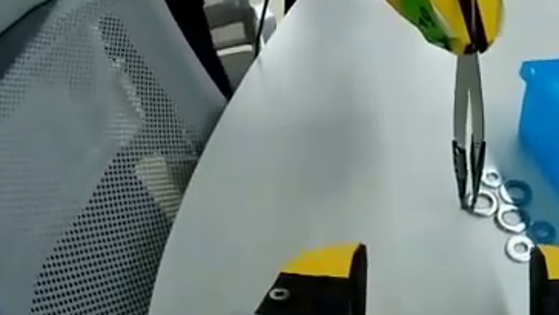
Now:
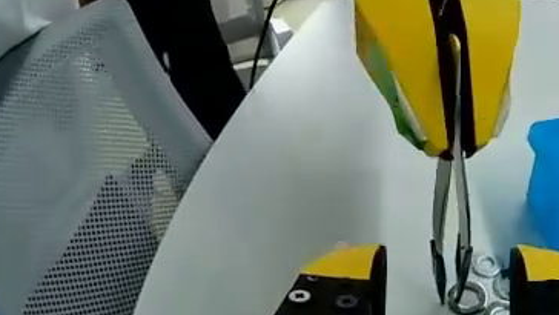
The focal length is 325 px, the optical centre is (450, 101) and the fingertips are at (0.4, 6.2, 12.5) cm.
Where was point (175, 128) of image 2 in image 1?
[194, 91]
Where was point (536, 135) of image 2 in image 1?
[527, 71]
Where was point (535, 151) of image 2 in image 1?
[526, 81]
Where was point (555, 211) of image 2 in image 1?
[545, 139]
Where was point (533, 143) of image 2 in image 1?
[524, 76]
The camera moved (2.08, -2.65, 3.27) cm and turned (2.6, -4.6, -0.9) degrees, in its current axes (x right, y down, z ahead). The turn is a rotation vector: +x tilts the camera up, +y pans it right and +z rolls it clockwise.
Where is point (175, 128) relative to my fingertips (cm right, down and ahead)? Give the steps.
Match in image 1: (194, 91)
Lens distortion: too large to triangulate
Estimated depth ≈ 19.1 cm
Right of the camera ≈ -22.2 cm
Down from the camera ≈ 2.1 cm
Offset = (right, down, depth) - fingertips = (-22.2, 2.1, 19.1) - (0.4, 6.2, 12.5) = (-22.6, -4.1, 6.6) cm
Between the fingers? no
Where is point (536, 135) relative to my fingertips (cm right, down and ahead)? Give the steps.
Match in image 1: (527, 71)
Lens distortion: small
Without the rotation = (527, 71) rotated by (-2.6, 4.6, 0.9) degrees = (555, 87)
Disparity in y = 87 - 135 = -48 px
Pixels from centre = 87 - 101 = -14 px
Depth = (focal length × move down - pixels from centre × move ahead) / disparity = (325 × (-2.65) - (-14) × 3.27) / (-48) = (-861.25 - (-45.78)) / (-48) = -815.47 / (-48) = 17.0 cm
Right of the camera = (x - centre x) × depth / focal length = (536 - 450) × 17.0 / 325 = 4.5 cm
Down from the camera = (y - centre y) × depth / focal length = (135 - 101) × 17.0 / 325 = 1.8 cm
Offset = (right, down, depth) - fingertips = (4.5, 1.8, 17.0) - (0.4, 6.2, 12.5) = (4.1, -4.4, 4.5) cm
Between the fingers? no
